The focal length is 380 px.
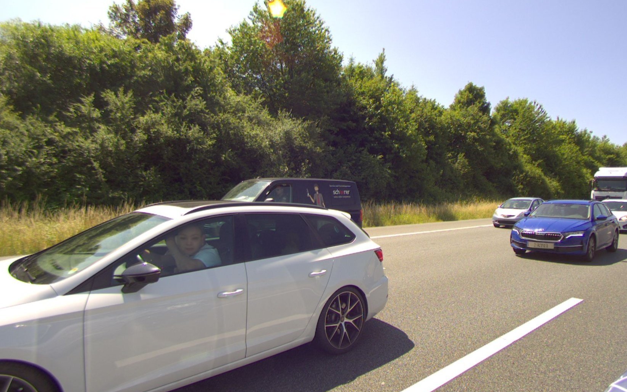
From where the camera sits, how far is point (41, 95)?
53.9 ft

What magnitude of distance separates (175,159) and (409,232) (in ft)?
34.8

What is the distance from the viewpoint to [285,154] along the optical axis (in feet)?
72.4

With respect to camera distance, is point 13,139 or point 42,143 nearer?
point 13,139

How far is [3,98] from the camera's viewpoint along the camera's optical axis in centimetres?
1427

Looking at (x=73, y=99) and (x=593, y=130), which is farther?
(x=593, y=130)

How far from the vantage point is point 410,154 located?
2547cm

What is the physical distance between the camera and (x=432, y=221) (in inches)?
884

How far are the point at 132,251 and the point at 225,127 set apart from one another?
583 inches

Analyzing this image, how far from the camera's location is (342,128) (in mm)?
27799

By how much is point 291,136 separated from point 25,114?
36.8 ft

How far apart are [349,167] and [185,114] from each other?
1103 cm

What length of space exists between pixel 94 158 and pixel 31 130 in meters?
2.25

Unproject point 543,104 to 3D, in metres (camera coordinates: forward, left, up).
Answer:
(53.91, -32.96, 12.58)

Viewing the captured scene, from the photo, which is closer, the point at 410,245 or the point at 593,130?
the point at 410,245

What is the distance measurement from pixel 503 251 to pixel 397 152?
19.8 metres

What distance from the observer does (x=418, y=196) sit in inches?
1161

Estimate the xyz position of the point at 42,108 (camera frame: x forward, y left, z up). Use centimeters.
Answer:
(1612, 1140, 353)

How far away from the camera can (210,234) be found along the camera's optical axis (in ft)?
10.3

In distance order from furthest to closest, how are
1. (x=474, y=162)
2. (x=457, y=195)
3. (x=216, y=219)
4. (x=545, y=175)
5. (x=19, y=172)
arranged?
(x=545, y=175)
(x=474, y=162)
(x=457, y=195)
(x=19, y=172)
(x=216, y=219)

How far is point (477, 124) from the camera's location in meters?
39.1

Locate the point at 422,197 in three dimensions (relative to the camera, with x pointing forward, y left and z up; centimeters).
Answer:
(2923, -848, -10)

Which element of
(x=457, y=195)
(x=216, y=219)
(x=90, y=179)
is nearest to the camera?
(x=216, y=219)
